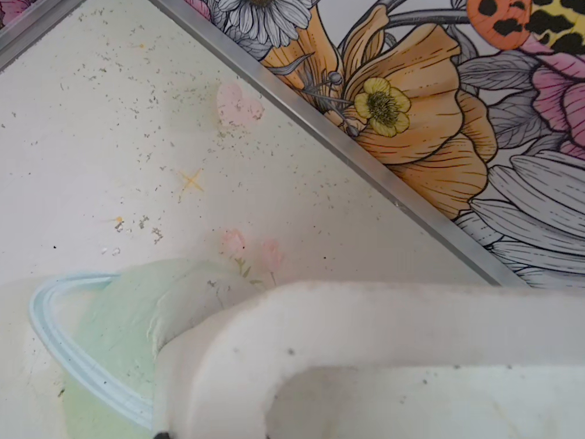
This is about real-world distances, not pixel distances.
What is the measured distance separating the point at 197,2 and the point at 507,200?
0.36 meters

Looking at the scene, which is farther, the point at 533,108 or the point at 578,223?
the point at 578,223

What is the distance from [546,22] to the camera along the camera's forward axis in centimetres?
29.6

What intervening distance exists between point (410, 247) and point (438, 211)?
5.6cm

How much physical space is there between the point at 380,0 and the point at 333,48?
2.37 inches

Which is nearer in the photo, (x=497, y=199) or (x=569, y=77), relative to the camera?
(x=569, y=77)

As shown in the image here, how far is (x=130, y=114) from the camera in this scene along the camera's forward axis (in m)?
0.37

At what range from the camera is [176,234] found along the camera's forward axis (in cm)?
34.3

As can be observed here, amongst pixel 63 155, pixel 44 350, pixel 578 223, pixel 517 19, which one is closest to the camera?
pixel 44 350

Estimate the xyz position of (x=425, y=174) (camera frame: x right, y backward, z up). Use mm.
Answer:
(130, -435, 42)

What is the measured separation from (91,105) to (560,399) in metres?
0.39

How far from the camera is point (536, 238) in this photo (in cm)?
42.0

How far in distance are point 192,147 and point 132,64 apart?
107mm

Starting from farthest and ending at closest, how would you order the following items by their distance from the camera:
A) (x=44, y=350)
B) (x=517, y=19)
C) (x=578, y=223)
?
(x=578, y=223), (x=517, y=19), (x=44, y=350)

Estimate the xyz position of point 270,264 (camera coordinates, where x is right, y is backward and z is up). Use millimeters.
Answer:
(-23, -363, -39)

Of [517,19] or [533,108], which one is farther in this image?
[533,108]

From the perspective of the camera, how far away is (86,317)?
0.30 meters

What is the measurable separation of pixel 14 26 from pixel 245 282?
13.19 inches

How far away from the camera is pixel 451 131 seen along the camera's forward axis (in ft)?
1.27

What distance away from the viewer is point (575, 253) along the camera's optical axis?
0.41 meters

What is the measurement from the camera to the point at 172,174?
1.183ft

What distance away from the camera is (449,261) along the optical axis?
420mm

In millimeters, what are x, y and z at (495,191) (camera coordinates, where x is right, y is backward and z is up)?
(182, -407, 23)
